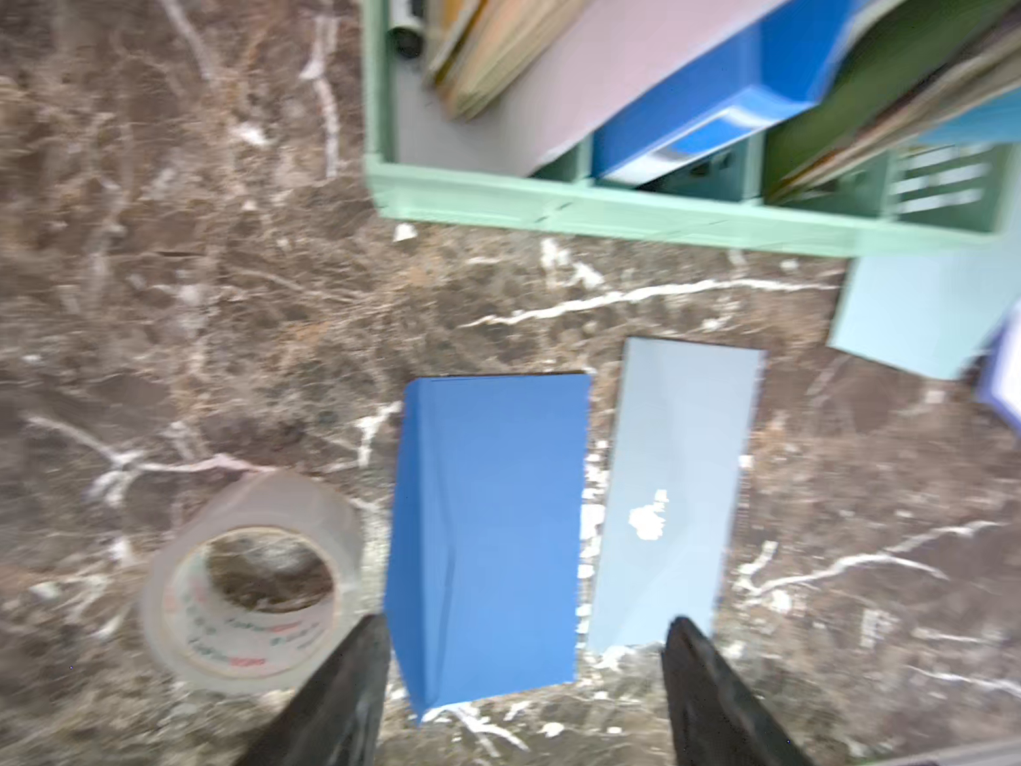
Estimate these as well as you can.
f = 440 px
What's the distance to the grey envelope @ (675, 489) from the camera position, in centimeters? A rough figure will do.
32
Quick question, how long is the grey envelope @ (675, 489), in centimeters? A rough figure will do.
22
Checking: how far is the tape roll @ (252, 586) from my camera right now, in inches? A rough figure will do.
10
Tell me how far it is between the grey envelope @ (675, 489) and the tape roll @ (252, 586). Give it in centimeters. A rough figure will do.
28
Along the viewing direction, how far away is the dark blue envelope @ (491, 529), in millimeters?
292
